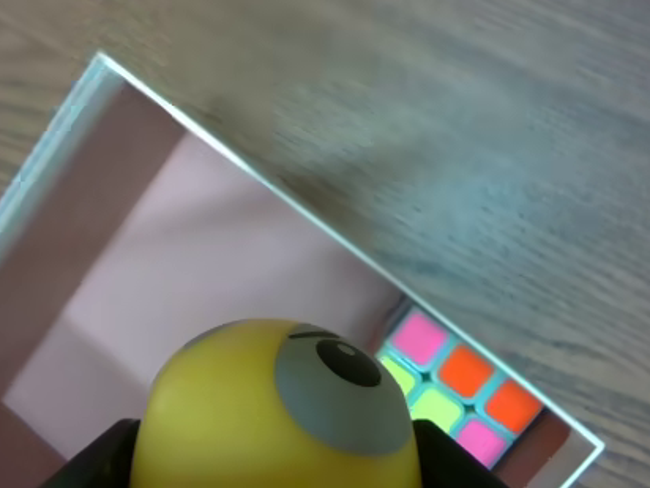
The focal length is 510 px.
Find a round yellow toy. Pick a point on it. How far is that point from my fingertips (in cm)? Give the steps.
Where the fingertips would meet: at (267, 449), depth ≈ 9.5 cm
Round yellow toy: at (275, 454), depth ≈ 7.0 cm
Ahead = object depth - fingertip depth = 7.0 - 9.5 = -2.5 cm
Right of the fingertips ≈ 0.1 cm
Down from the fingertips ≈ -0.8 cm
Total distance = √(ahead² + right² + down²) = √((-2.5)² + 0.1² + (-0.8)²) = 2.6 cm
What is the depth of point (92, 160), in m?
0.193
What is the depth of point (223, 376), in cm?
7.9
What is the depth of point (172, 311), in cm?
26.1
